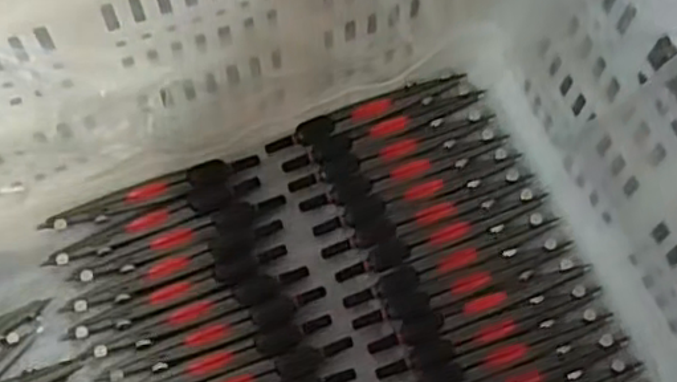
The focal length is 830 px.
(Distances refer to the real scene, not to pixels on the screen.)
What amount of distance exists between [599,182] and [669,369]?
10.5cm

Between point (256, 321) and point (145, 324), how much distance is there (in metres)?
0.061

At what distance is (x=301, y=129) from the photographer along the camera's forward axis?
510mm

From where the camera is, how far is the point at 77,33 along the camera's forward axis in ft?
1.204

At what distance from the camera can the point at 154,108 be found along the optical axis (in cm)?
44.1

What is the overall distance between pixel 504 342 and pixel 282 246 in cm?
13.6

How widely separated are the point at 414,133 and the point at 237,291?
0.469 feet

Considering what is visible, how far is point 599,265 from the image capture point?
47.1 centimetres

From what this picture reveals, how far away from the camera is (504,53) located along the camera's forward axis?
49.5 centimetres

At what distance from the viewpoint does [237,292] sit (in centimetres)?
46.6

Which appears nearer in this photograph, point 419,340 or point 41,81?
point 41,81

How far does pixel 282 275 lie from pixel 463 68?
173 mm

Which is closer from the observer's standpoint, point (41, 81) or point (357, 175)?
point (41, 81)

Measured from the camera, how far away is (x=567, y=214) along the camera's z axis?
483 millimetres

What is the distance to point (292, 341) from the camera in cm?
45.5

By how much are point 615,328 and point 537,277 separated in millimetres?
49

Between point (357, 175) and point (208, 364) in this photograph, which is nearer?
point (208, 364)

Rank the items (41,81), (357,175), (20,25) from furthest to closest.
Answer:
(357,175), (41,81), (20,25)

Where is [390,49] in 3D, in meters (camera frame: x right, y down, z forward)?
(0.030, -0.082, 0.487)

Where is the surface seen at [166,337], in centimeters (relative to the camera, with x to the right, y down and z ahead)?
(-9.4, 8.0, 45.1)

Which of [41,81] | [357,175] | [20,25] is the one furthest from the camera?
[357,175]

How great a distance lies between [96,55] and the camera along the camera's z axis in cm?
38.6

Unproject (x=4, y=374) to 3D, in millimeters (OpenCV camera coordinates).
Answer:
(-179, 98, 442)
